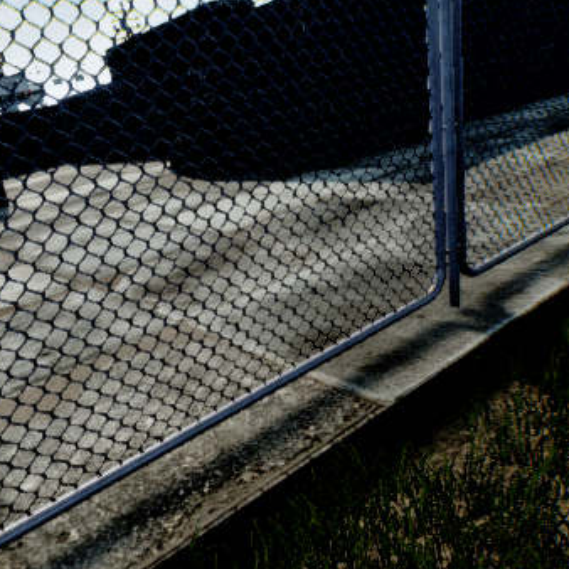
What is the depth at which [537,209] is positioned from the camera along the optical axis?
19.2 feet

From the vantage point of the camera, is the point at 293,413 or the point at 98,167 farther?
the point at 98,167

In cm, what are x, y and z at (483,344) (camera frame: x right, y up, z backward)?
(112, -36, -341)

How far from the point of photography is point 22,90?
2150 inches

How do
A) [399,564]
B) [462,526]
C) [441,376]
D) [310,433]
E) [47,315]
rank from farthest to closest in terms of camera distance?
1. [47,315]
2. [441,376]
3. [310,433]
4. [462,526]
5. [399,564]

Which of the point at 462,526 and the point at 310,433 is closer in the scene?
the point at 462,526

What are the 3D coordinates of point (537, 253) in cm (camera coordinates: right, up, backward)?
(192, 23, -468)

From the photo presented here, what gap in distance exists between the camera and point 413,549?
1.92m

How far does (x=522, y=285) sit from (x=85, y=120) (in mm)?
23226

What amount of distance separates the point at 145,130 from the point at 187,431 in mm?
19188

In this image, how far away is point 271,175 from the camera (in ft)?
35.5

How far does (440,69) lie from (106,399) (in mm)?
2775

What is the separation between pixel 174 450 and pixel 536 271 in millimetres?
3017

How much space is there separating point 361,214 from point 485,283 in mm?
2704

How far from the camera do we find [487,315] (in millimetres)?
3727

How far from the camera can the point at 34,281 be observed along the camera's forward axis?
6.08 meters

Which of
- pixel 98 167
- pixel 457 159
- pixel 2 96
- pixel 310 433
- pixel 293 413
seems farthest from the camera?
pixel 2 96

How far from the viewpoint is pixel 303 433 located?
8.87 ft

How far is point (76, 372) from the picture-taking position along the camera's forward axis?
3629 millimetres

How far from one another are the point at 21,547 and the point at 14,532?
0.69ft

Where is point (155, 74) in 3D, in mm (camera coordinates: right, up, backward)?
(-3280, 5182, -13212)

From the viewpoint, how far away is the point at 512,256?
4.69 m
